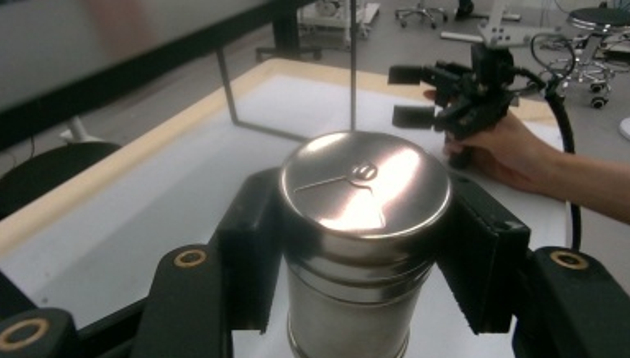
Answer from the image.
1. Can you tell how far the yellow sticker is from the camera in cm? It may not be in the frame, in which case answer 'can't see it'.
can't see it
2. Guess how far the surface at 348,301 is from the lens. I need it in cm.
7.8 cm
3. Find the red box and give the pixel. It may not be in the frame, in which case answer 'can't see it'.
can't see it
